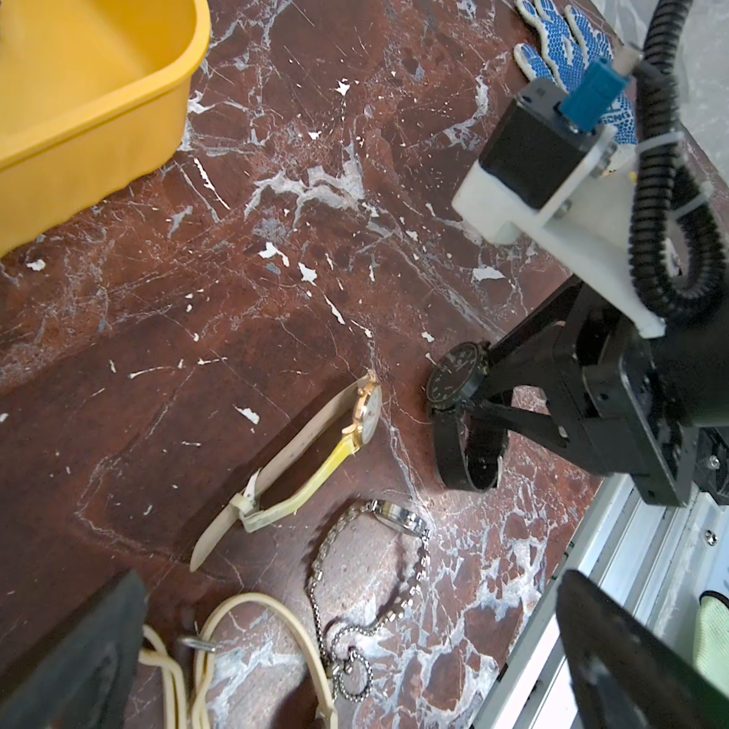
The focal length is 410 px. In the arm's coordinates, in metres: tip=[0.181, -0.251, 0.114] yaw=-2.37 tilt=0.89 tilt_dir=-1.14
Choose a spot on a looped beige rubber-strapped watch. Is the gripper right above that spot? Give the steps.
Looped beige rubber-strapped watch: pixel (358, 401)
Spot straight below the gripper: (265, 560)
Offset right in the picture ≈ 0.034 m
Offset up in the picture ≈ 0.067 m
Picture right, in the arm's axes = (cos(yaw), sin(yaw)) = (cos(-2.37), sin(-2.37)) = (-0.717, -0.697)
Picture up, in the arm's axes = (-sin(yaw), cos(yaw)) = (0.697, -0.717)
Move = offset right × picture right + offset up × picture up = 0.034 × (-0.717, -0.697) + 0.067 × (0.697, -0.717) = (0.022, -0.072) m
New position = tip + move = (0.181, -0.251) + (0.022, -0.072) = (0.203, -0.323) m
Length of the move = √(0.022² + (-0.072)²) = 0.075 m
Lined up (within 0.02 m)? 0.075 ≥ 0.02, so no
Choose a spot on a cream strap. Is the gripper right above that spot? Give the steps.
Cream strap: pixel (205, 674)
Spot straight below the gripper: (265, 560)
Offset right in the picture ≈ -0.024 m
Offset up in the picture ≈ -0.034 m
Picture right, in the arm's axes = (cos(yaw), sin(yaw)) = (cos(-2.37), sin(-2.37)) = (-0.717, -0.697)
Picture up, in the arm's axes = (-sin(yaw), cos(yaw)) = (0.697, -0.717)
Move = offset right × picture right + offset up × picture up = -0.024 × (-0.717, -0.697) + (-0.034) × (0.697, -0.717) = (-0.006, 0.041) m
New position = tip + move = (0.181, -0.251) + (-0.006, 0.041) = (0.175, -0.210) m
Length of the move = √((-0.006)² + 0.041²) = 0.041 m
Lined up (within 0.02 m)? 0.041 ≥ 0.02, so no
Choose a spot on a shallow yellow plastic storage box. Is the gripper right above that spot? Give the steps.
Shallow yellow plastic storage box: pixel (67, 117)
Spot straight below the gripper: (265, 560)
Offset right in the picture ≈ -0.093 m
Offset up in the picture ≈ 0.138 m
Picture right, in the arm's axes = (cos(yaw), sin(yaw)) = (cos(-2.37), sin(-2.37)) = (-0.717, -0.697)
Picture up, in the arm's axes = (-sin(yaw), cos(yaw)) = (0.697, -0.717)
Move = offset right × picture right + offset up × picture up = -0.093 × (-0.717, -0.697) + 0.138 × (0.697, -0.717) = (0.163, -0.034) m
New position = tip + move = (0.181, -0.251) + (0.163, -0.034) = (0.344, -0.285) m
Length of the move = √(0.163² + (-0.034)²) = 0.167 m
Lined up (within 0.02 m)? 0.167 ≥ 0.02, so no
